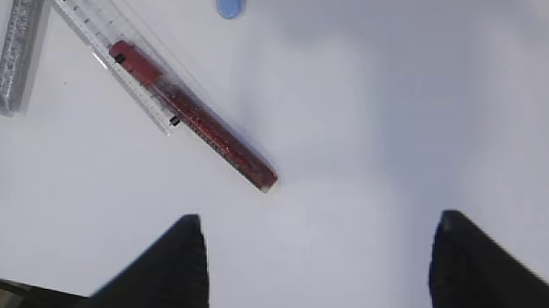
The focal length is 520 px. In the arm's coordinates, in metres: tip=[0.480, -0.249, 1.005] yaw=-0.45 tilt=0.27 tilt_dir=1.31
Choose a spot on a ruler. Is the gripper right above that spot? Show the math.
Ruler: pixel (86, 0)
Where the gripper would land: (328, 103)
Offset right in the image ≈ -0.150 m
Offset up in the image ≈ 0.064 m
Image right, in the arm's axes = (cos(yaw), sin(yaw)) = (cos(-0.45), sin(-0.45)) = (0.900, -0.435)
Image up, in the arm's axes = (-sin(yaw), cos(yaw)) = (0.435, 0.900)
Move = offset right × image right + offset up × image up = -0.150 × (0.900, -0.435) + 0.064 × (0.435, 0.900) = (-0.107, 0.123) m
New position = tip + move = (0.480, -0.249) + (-0.107, 0.123) = (0.373, -0.126) m
Distance to move = √((-0.107)² + 0.123²) = 0.163 m
Lined up (within 0.02 m)? 0.163 ≥ 0.02, so no
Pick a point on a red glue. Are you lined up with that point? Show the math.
Red glue: pixel (197, 122)
Where the gripper would land: (328, 103)
Offset right in the image ≈ -0.081 m
Offset up in the image ≈ -0.010 m
Image right, in the arm's axes = (cos(yaw), sin(yaw)) = (cos(-0.45), sin(-0.45)) = (0.900, -0.435)
Image up, in the arm's axes = (-sin(yaw), cos(yaw)) = (0.435, 0.900)
Move = offset right × image right + offset up × image up = -0.081 × (0.900, -0.435) + (-0.010) × (0.435, 0.900) = (-0.077, 0.026) m
New position = tip + move = (0.480, -0.249) + (-0.077, 0.026) = (0.403, -0.223) m
Distance to move = √((-0.077)² + 0.026²) = 0.081 m
Lined up (within 0.02 m)? 0.081 ≥ 0.02, so no
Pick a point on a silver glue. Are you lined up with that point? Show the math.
Silver glue: pixel (21, 21)
Where the gripper would land: (328, 103)
Offset right in the image ≈ -0.188 m
Offset up in the image ≈ 0.051 m
Image right, in the arm's axes = (cos(yaw), sin(yaw)) = (cos(-0.45), sin(-0.45)) = (0.900, -0.435)
Image up, in the arm's axes = (-sin(yaw), cos(yaw)) = (0.435, 0.900)
Move = offset right × image right + offset up × image up = -0.188 × (0.900, -0.435) + 0.051 × (0.435, 0.900) = (-0.147, 0.128) m
New position = tip + move = (0.480, -0.249) + (-0.147, 0.128) = (0.333, -0.121) m
Distance to move = √((-0.147)² + 0.128²) = 0.195 m
Lined up (within 0.02 m)? 0.195 ≥ 0.02, so no
